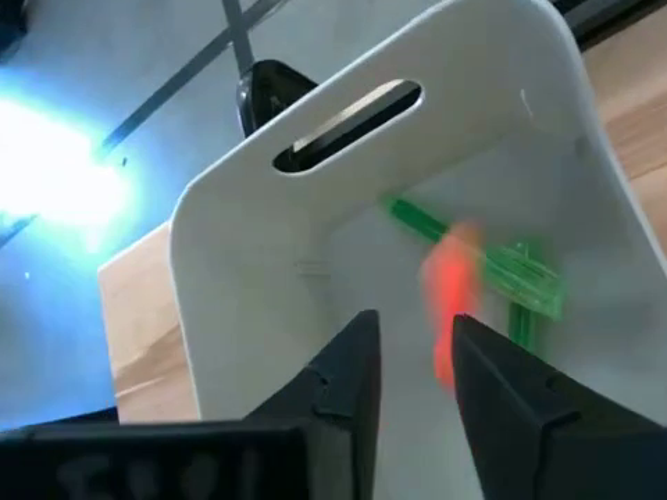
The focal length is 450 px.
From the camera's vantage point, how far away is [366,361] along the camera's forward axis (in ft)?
0.255

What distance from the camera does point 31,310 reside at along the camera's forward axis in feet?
7.243

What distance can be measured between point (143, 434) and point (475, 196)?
15.8 cm

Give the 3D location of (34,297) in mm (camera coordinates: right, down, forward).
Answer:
(-1374, 222, 2207)

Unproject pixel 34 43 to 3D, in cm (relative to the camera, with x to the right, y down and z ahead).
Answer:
(-150.7, -104.5, 243.2)

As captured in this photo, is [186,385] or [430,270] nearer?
[430,270]

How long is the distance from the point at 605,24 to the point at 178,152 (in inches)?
64.92

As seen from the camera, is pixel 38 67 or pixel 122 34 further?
pixel 38 67

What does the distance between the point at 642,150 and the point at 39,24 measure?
296.6cm

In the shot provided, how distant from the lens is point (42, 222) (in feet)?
7.272

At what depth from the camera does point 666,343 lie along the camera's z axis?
0.133 metres

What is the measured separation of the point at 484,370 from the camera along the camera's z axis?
7.7cm

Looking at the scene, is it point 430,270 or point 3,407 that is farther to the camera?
point 3,407

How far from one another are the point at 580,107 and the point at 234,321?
13.2cm

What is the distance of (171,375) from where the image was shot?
0.923ft

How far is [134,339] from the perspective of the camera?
0.307 meters

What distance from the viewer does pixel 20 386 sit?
2.216 meters
